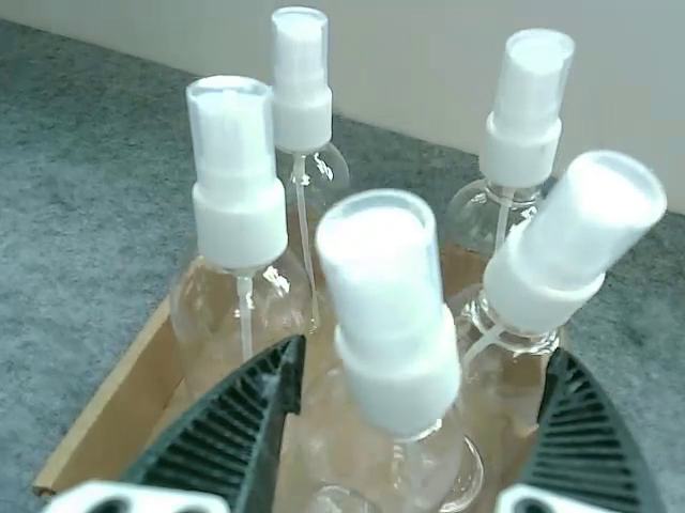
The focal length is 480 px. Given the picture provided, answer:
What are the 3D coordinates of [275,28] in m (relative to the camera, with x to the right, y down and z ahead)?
(-0.024, -0.070, 0.148)

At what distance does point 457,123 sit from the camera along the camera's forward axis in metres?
0.372

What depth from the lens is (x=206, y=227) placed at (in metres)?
0.118

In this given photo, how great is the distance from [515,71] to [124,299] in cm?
20.4

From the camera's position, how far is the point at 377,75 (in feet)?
1.219

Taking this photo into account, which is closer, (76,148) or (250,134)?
(250,134)

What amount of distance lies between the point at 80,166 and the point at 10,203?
4.8 centimetres

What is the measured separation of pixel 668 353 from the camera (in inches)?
10.00

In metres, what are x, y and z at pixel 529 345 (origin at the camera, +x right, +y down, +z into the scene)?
(0.044, 0.023, 0.123)

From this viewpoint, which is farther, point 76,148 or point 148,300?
point 76,148

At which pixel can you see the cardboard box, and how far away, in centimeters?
[96, 422], 15.3 centimeters

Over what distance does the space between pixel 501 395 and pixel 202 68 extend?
397 millimetres

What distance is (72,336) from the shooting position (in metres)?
0.222

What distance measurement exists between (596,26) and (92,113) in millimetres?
352

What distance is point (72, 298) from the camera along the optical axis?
0.237m

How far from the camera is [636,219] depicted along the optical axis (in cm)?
8.6

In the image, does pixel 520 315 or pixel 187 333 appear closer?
pixel 520 315

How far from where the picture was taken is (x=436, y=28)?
1.104ft
